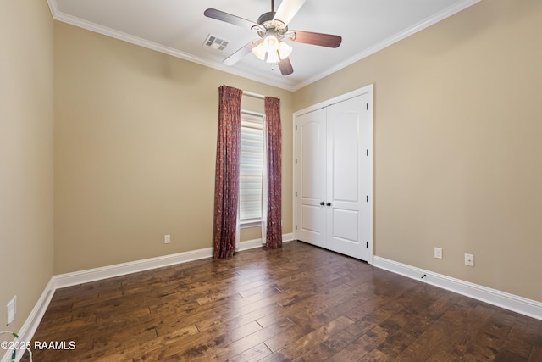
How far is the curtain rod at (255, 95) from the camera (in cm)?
399.8
